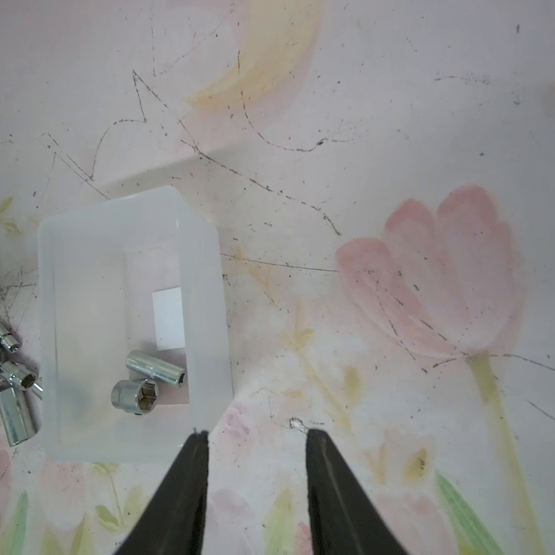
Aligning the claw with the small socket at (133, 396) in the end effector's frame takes 9.1 centimetres left and 9.3 centimetres down.
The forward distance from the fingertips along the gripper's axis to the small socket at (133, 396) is 10.5 centimetres.
